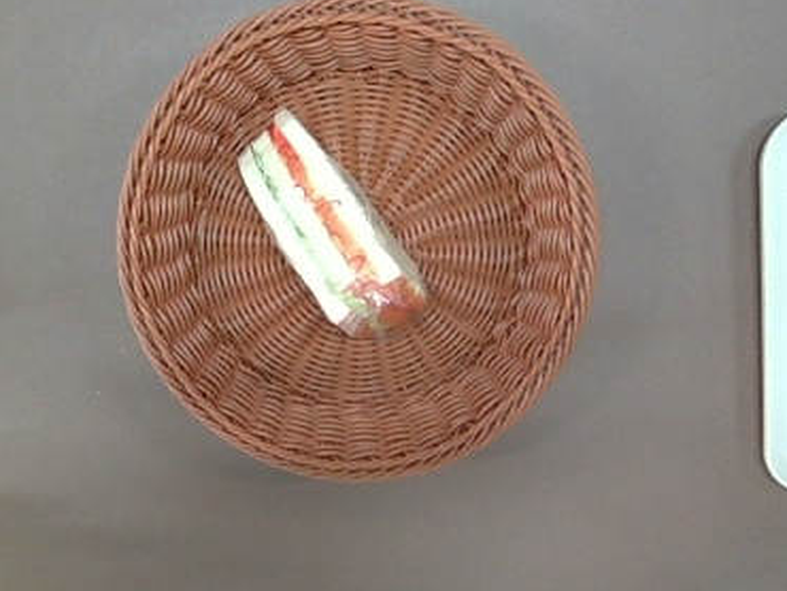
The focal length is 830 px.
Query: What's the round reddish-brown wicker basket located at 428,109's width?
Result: 29 centimetres
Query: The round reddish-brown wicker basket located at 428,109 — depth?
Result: 52 centimetres
